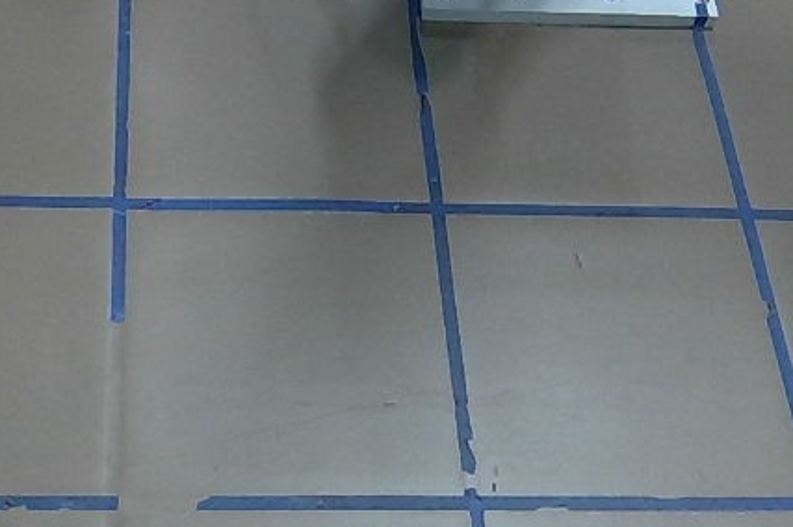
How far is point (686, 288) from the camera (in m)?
0.95
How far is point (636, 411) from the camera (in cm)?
90.4
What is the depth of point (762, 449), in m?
0.90
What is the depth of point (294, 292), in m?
0.94
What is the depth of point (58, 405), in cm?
88.4
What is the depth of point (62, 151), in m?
0.99
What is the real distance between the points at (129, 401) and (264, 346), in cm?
10.3
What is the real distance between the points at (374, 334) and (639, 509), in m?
0.21
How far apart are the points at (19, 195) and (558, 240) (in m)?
0.41
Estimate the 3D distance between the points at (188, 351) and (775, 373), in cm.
41.9
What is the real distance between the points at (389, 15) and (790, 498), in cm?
48.9
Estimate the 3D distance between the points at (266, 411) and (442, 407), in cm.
12.3
